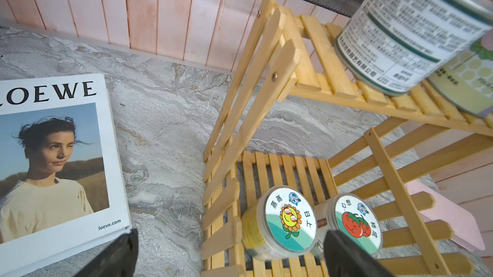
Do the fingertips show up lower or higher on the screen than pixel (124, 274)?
higher

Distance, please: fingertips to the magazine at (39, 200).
28.7 centimeters

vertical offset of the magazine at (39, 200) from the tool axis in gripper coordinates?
10.2 centimeters down

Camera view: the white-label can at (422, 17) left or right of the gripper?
right

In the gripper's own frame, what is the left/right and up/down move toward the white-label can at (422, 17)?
11.5 centimeters to the right, then 8.9 centimeters up

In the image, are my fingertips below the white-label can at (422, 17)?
yes

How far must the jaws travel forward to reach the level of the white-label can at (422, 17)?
7.2 centimeters

